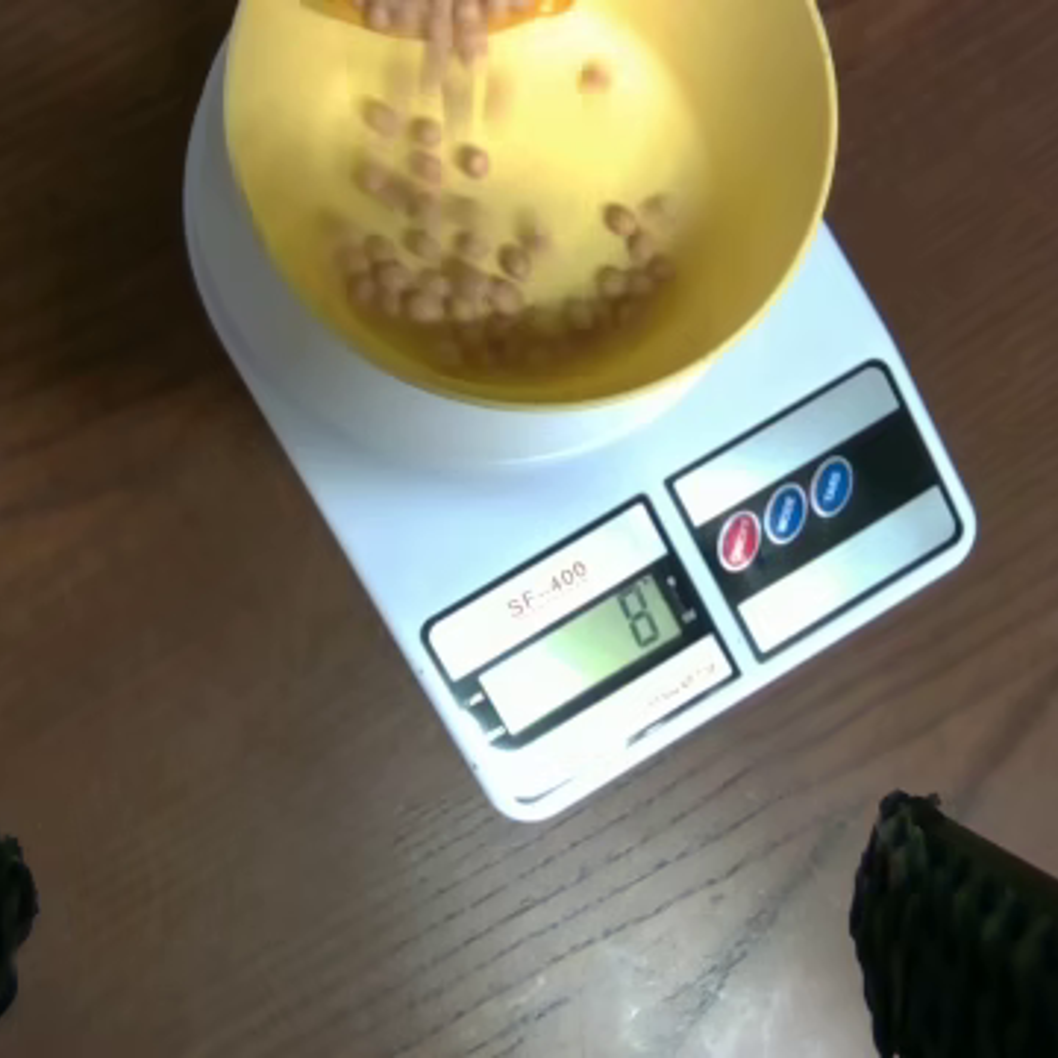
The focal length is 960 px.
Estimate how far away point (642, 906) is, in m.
0.26
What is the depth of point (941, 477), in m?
0.26
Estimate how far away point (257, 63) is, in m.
0.18
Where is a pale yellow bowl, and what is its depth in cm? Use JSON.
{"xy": [712, 127], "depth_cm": 21.2}
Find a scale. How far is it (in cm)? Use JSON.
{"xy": [621, 553], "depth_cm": 24.5}
